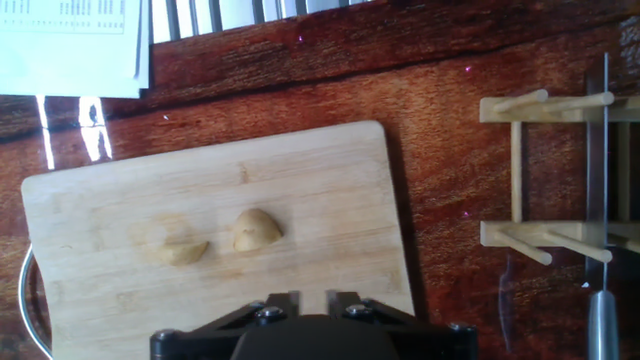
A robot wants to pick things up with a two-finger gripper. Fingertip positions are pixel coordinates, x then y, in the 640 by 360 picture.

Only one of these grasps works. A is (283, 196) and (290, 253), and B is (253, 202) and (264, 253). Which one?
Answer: B

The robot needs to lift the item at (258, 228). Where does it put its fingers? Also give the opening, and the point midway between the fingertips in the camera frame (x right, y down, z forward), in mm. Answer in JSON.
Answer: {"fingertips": [[255, 199], [261, 257]], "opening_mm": 51, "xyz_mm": [-57, 47, 399]}

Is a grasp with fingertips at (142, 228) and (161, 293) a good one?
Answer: No

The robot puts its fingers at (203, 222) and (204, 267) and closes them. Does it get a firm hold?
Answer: No

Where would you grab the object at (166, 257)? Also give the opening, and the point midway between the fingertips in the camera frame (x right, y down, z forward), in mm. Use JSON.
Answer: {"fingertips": [[179, 231], [182, 276]], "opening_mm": 40, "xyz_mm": [-127, 70, 405]}

